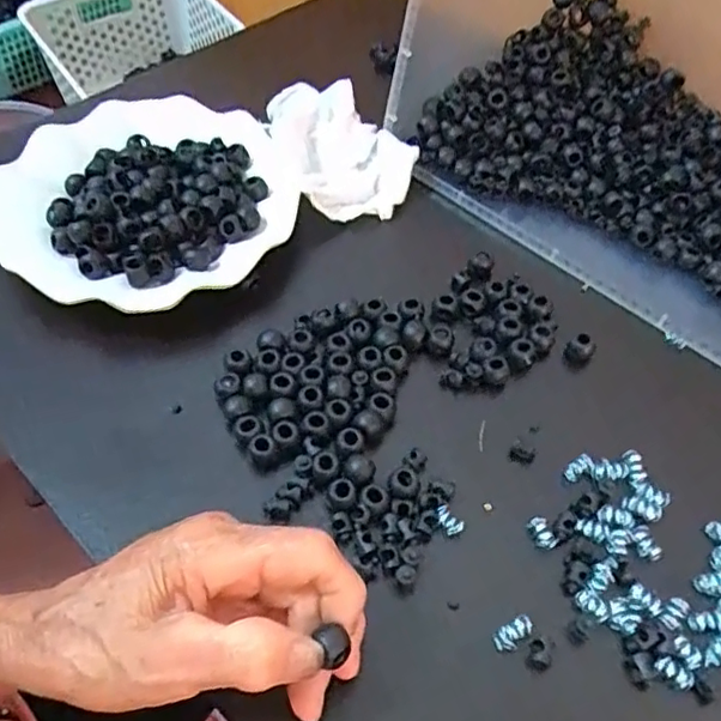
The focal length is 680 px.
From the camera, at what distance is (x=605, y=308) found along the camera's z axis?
396mm

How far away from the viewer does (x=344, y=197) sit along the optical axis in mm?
431

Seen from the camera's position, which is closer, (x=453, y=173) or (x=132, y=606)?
(x=132, y=606)

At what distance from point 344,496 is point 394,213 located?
0.673ft

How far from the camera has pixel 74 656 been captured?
0.231 meters

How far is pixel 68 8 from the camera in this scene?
2.638 feet

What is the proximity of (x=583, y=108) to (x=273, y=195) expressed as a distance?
0.216 meters

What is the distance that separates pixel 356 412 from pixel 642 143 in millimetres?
277

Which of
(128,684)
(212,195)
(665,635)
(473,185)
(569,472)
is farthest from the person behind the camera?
(473,185)

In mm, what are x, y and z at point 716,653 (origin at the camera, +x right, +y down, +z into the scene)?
(148, 122, 281)

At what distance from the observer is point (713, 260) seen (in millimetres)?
405

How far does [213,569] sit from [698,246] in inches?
13.35

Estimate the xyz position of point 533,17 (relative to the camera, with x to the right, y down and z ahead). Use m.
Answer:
(0.118, -0.234, 0.464)

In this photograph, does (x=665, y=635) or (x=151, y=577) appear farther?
(x=665, y=635)

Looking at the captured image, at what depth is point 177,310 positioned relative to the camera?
0.371m

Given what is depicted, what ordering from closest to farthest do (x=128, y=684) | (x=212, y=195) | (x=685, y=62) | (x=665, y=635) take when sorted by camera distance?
1. (x=128, y=684)
2. (x=665, y=635)
3. (x=212, y=195)
4. (x=685, y=62)

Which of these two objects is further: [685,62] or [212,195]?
[685,62]

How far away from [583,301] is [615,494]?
0.410 feet

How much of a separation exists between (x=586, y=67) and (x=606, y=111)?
3.4 centimetres

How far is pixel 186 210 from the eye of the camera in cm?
39.4

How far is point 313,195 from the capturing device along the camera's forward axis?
415 millimetres

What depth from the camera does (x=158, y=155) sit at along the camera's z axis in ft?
1.395

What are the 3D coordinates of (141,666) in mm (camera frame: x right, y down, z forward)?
(-72, 101, 223)
